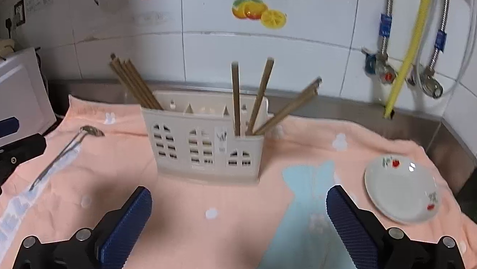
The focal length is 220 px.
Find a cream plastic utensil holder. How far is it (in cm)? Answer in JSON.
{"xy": [191, 136], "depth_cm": 32.5}
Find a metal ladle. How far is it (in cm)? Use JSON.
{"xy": [85, 131], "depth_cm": 44.8}
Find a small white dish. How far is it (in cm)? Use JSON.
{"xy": [402, 189], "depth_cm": 34.3}
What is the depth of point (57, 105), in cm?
53.3
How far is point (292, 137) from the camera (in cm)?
45.6
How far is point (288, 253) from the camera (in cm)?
27.5
